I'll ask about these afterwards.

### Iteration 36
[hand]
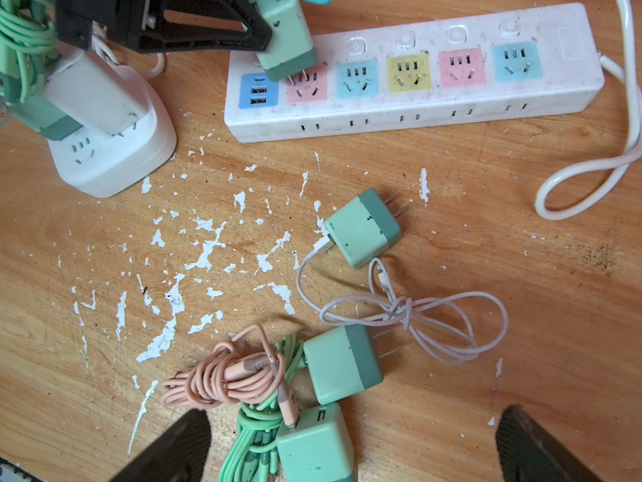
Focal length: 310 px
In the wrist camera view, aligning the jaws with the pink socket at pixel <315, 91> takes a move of 1.1 in to the left and 3.2 in up.
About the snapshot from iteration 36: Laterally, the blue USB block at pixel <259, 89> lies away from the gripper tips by 3.1 in to the left.
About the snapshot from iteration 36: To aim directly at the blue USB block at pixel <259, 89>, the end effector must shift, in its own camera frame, up.

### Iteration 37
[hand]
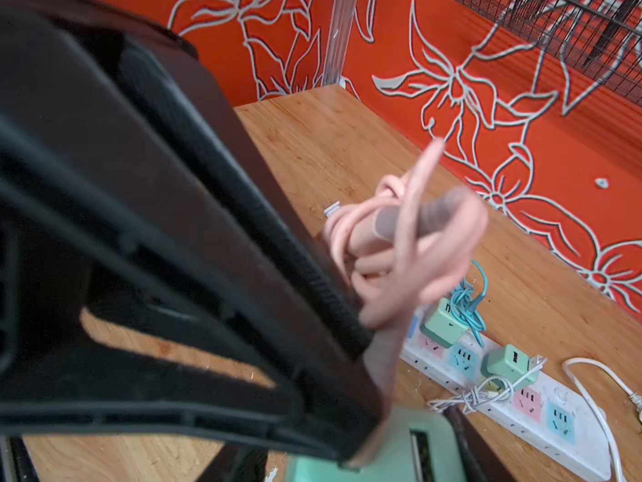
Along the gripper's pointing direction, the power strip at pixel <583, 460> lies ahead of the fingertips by 5.4 in.
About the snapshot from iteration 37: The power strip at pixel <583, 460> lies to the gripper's right.
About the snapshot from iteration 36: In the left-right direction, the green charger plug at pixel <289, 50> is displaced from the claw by 1.7 in to the left.
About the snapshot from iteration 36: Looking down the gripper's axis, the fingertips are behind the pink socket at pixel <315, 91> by 8.7 in.
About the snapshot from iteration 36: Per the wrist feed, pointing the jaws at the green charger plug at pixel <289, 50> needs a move up.
